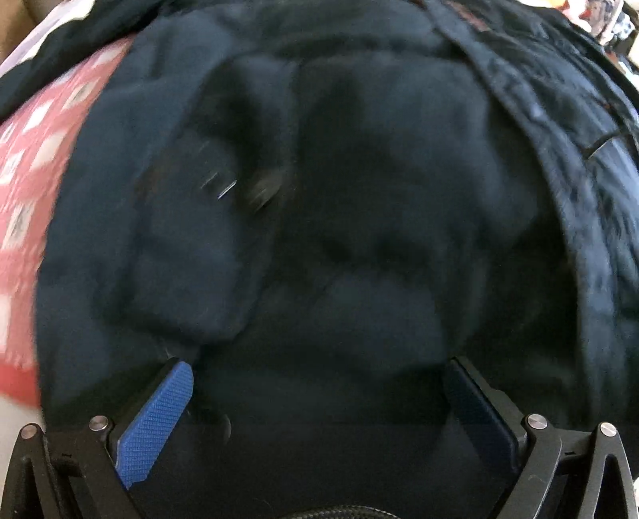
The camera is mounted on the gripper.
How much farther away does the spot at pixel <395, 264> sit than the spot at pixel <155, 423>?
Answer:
0.047 m
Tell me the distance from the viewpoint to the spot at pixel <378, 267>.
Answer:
0.112 m
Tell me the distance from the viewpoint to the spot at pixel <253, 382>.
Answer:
0.102 m
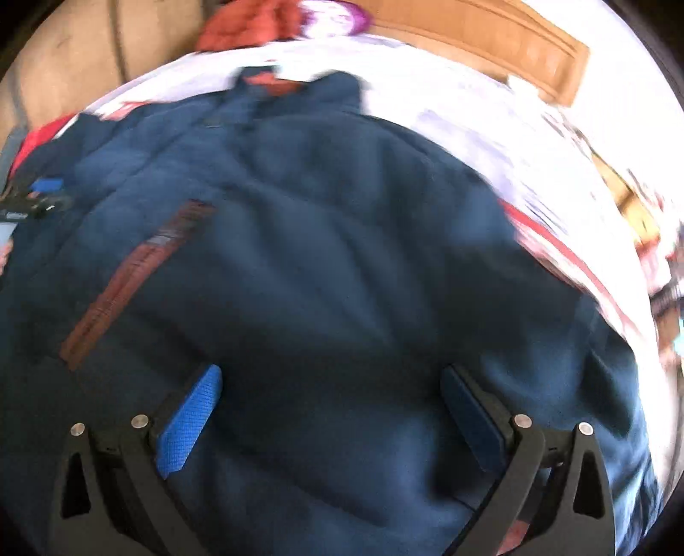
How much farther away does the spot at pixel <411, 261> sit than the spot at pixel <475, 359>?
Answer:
0.030 m
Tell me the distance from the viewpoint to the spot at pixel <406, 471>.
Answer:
0.086 m
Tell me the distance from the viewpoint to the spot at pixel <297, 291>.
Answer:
0.125 m
